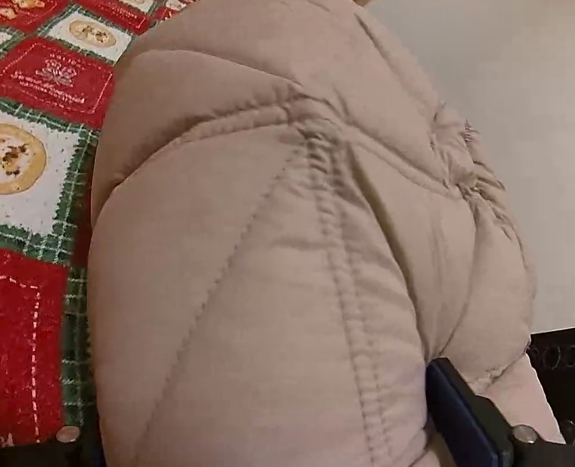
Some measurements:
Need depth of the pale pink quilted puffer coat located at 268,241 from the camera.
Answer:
2.9 in
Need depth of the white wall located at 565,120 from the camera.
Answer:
41.6 in
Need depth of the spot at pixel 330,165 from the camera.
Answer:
3.3 in
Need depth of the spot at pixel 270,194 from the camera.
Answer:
3.0 in
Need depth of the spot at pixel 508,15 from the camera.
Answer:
51.7 in
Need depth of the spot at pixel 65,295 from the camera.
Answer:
4.2 in
